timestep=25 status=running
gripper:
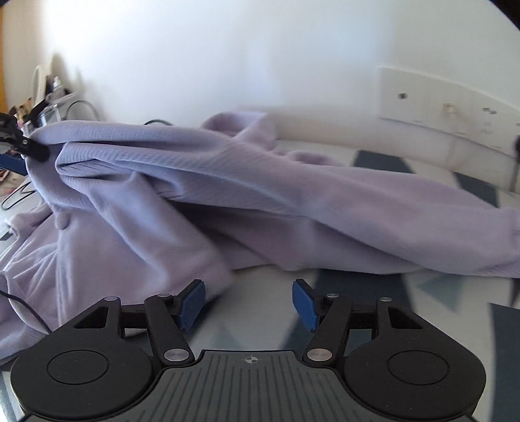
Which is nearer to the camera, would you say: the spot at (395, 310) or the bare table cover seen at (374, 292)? It looks like the spot at (395, 310) is nearer.
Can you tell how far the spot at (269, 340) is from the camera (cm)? Close to 16.1 cm.
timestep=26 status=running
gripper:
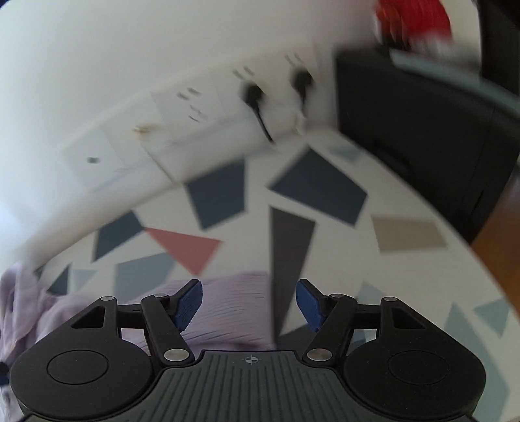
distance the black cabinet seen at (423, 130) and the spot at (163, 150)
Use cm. That's roughly 35.4 cm.
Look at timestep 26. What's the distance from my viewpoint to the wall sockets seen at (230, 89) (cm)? The depth is 30.8 cm.
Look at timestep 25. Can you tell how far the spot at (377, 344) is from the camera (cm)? Around 5.5 cm.
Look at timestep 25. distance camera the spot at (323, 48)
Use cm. About 31.3 cm.
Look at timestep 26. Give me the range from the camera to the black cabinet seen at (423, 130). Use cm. Roughly 21.9 cm from the viewpoint.
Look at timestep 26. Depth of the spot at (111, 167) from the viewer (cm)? The spot at (111, 167) sits about 31.9 cm away.
